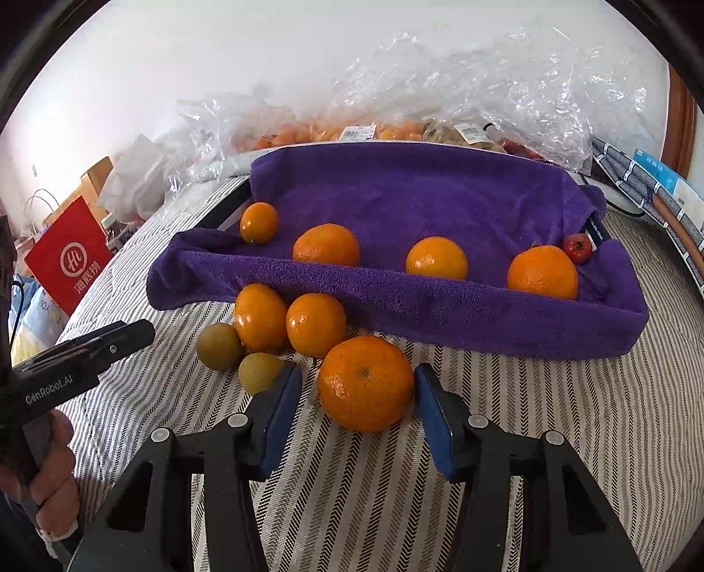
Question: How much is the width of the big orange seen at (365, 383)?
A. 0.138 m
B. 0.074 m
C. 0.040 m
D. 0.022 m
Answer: C

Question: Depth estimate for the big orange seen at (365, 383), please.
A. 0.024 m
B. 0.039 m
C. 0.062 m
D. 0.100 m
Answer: D

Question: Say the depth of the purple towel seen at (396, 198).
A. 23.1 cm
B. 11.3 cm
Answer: A

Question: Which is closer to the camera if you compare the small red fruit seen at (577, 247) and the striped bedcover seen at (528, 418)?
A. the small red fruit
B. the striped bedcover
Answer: B

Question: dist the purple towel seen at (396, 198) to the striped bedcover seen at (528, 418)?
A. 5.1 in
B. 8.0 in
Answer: B

